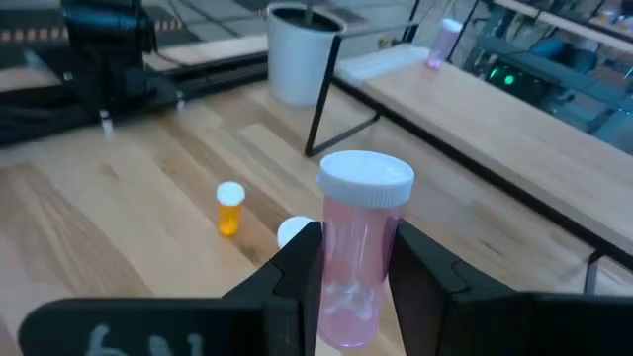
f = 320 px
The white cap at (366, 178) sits 3.3 inches from the camera.
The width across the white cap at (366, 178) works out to 1.0 inches.
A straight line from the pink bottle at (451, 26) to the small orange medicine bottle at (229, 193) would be 14.0 inches long.
